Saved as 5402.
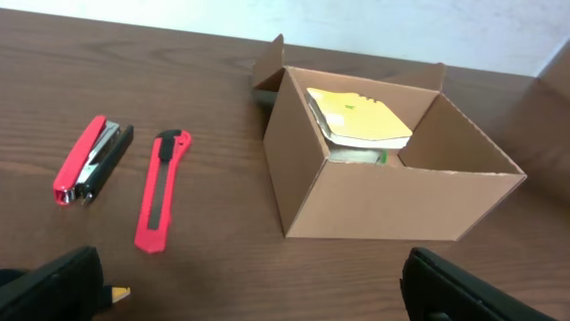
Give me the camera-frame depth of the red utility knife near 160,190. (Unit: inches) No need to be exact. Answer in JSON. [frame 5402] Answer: {"result_in": 12}
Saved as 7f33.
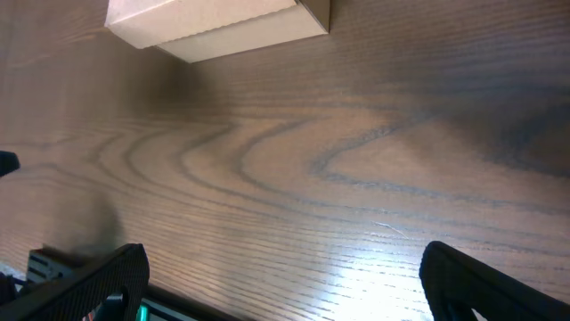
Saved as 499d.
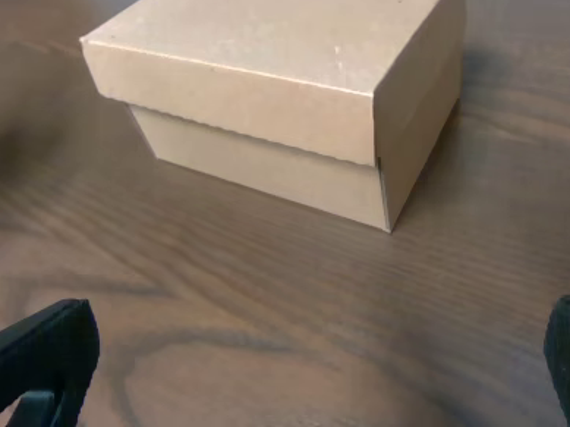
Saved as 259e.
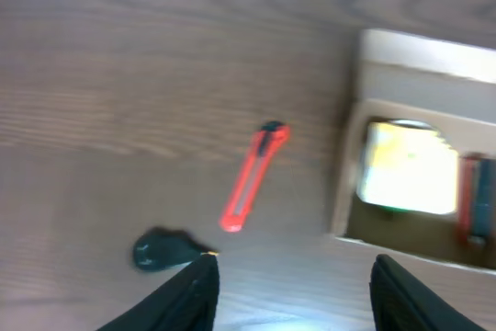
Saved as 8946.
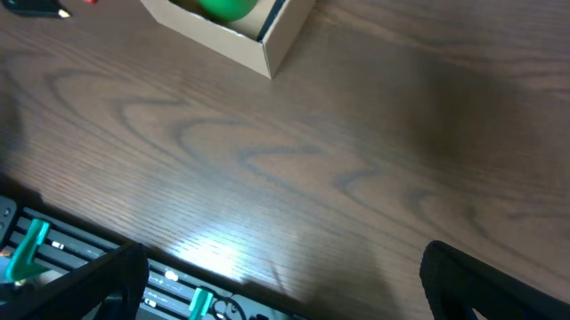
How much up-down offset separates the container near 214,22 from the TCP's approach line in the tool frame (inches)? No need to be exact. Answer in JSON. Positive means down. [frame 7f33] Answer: {"down_in": -3}
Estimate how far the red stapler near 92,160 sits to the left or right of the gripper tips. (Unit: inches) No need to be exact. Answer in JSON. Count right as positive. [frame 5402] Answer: {"right_in": -5}
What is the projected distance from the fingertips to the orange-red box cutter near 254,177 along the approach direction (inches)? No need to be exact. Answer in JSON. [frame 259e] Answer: {"result_in": 10}
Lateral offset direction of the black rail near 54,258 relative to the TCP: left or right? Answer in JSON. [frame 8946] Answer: {"result": "left"}
